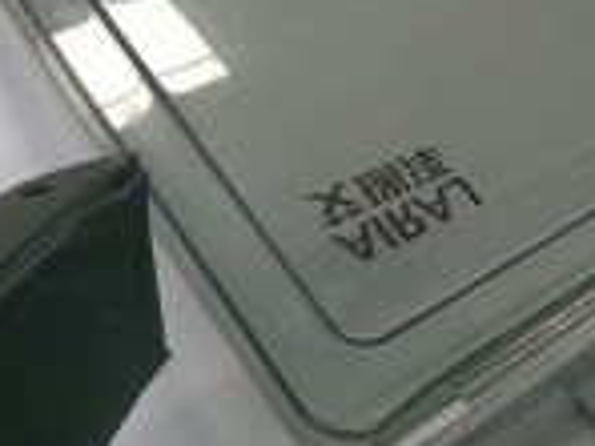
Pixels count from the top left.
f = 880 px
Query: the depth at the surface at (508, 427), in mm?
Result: 147 millimetres
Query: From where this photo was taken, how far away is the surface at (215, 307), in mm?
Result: 150 millimetres
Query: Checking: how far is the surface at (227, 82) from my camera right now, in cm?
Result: 17.1 centimetres
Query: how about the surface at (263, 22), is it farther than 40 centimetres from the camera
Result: no
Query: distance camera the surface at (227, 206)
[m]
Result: 0.158 metres
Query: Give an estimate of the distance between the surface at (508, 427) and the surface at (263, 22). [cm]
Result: 9.2 centimetres
